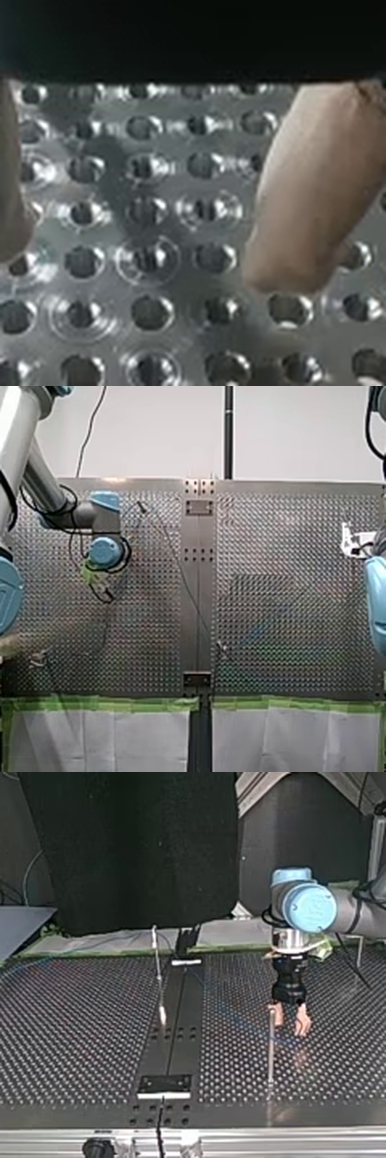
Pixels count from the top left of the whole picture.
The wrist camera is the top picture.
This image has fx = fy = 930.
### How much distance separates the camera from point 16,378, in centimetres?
18.2 centimetres

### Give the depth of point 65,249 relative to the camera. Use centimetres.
20.5 centimetres

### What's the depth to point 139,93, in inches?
9.4 inches

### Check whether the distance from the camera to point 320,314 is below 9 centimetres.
no

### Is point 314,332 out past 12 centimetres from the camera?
yes

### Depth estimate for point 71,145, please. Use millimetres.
228 millimetres

